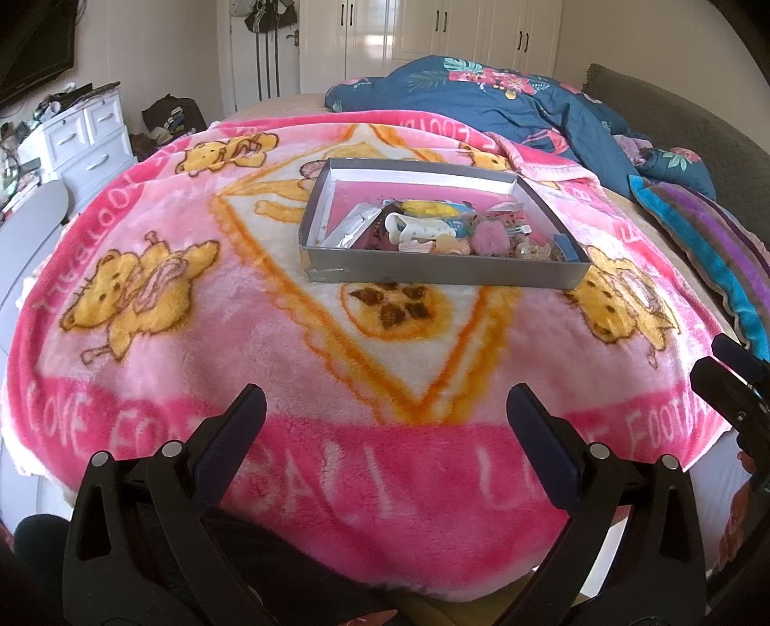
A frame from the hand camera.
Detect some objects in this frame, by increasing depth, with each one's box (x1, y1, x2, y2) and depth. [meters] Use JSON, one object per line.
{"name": "pink bear blanket", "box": [3, 111, 725, 600], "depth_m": 0.165}
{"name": "gray cardboard box", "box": [299, 158, 590, 290], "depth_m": 0.254}
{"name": "pink fluffy pom-pom", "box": [471, 221, 510, 256], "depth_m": 0.278}
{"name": "blue floral duvet", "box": [325, 55, 716, 199], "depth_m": 0.550}
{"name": "black bag", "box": [142, 94, 207, 139], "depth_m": 1.352}

